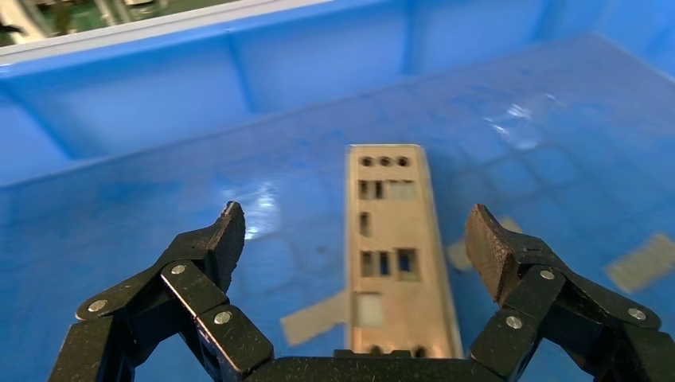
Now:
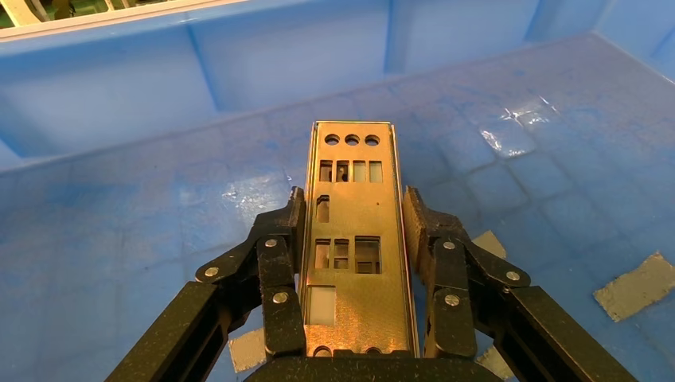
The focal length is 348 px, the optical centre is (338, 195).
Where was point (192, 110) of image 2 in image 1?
[225, 113]
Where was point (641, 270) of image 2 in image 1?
[648, 248]
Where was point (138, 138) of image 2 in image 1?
[175, 140]
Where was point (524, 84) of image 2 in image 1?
[533, 82]
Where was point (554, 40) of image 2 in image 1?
[558, 40]
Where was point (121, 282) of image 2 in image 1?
hidden
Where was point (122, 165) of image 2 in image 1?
[164, 165]
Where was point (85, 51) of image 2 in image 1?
[133, 60]
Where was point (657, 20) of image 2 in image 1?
[655, 20]
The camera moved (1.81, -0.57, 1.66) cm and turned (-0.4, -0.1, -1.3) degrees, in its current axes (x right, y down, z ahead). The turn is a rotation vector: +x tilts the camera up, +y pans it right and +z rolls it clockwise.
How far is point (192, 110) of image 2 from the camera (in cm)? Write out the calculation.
Same point in image 1: (225, 113)
Lens distortion: small
Without the rotation = (225, 113) rotated by (0.4, 0.1, 1.3) degrees = (227, 108)
Parallax in x = 227 − 192 = 35 px
Pixels from centre = 227 − 338 = -111 px
Depth = (focal length × move right − pixels from centre × move ahead) ÷ parallax = (348 × 1.81 − (-111) × 1.66) ÷ 35 = (629.88 − (-184.26)) ÷ 35 = 814.14 ÷ 35 = 23.3 cm
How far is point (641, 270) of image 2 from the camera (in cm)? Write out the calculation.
Same point in image 1: (648, 248)
Lens distortion: small
Without the rotation = (648, 248) rotated by (0.4, 0.1, 1.3) degrees = (647, 253)
Parallax in y = 253 − 270 = -17 px
Pixels from centre = 253 − 195 = 58 px
Depth = (focal length × move down − pixels from centre × move ahead) ÷ parallax = (348 × (-0.57) − 58 × 1.66) ÷ (-17) = (-198.36 − 96.28) ÷ (-17) = -294.64 ÷ (-17) = 17.3 cm
